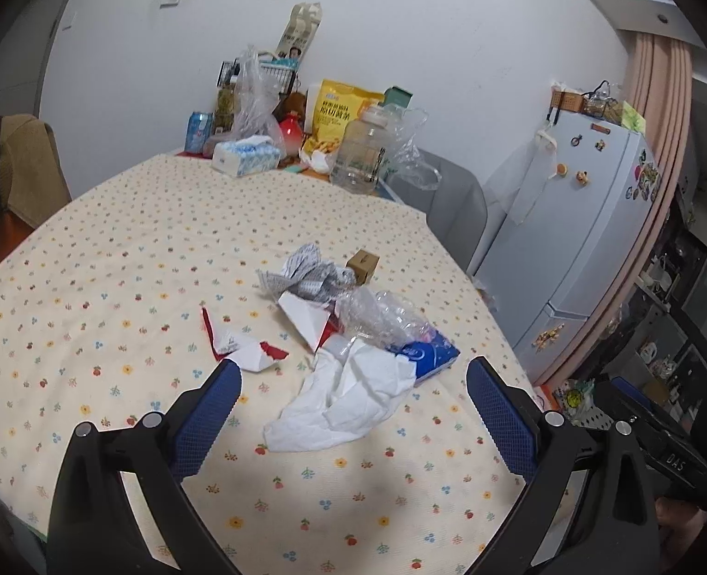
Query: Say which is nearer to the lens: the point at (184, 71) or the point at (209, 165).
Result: The point at (209, 165).
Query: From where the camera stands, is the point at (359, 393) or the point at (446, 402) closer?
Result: The point at (359, 393).
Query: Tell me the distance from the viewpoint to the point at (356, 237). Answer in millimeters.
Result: 457 millimetres.
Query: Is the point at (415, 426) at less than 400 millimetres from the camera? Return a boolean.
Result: True
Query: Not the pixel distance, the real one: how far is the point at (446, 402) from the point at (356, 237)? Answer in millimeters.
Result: 302 millimetres.
